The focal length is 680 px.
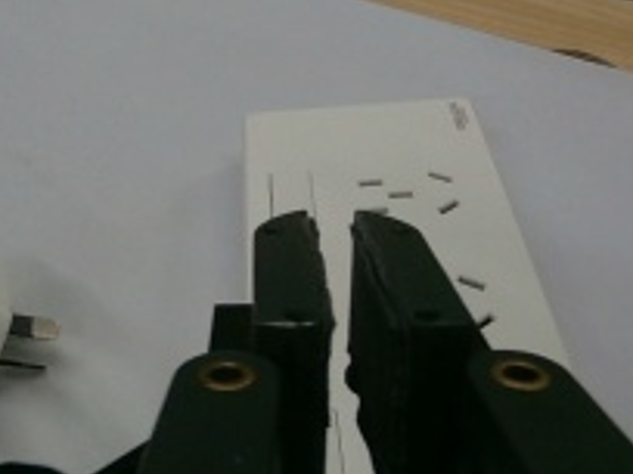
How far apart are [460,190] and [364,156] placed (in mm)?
34

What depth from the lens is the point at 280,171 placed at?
0.753 ft

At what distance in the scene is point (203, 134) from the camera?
280 mm

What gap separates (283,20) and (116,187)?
0.130m

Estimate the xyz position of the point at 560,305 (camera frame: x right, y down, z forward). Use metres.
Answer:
(0.078, 0.022, 0.222)

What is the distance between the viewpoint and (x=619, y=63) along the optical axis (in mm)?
338

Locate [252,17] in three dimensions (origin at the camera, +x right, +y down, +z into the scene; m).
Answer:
(-0.032, -0.111, 0.337)

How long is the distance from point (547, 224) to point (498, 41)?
0.112 m

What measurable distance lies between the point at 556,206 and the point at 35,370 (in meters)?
0.188

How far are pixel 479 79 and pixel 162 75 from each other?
0.143 metres

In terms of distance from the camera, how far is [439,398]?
0.068m

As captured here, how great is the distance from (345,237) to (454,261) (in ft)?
0.109

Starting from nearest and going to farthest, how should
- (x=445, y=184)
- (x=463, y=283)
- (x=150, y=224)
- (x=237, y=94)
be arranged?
(x=463, y=283)
(x=445, y=184)
(x=150, y=224)
(x=237, y=94)

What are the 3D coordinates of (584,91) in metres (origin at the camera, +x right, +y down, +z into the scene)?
(0.113, -0.062, 0.292)

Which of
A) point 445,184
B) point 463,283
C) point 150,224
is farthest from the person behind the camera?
point 150,224

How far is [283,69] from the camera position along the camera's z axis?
306 millimetres

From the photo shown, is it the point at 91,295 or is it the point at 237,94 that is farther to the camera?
the point at 237,94

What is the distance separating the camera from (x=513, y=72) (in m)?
0.302

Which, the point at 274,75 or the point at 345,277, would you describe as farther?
the point at 274,75

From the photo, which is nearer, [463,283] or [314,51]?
[463,283]

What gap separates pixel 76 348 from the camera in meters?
0.213

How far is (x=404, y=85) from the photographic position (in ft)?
0.977

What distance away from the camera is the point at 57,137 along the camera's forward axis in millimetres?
280
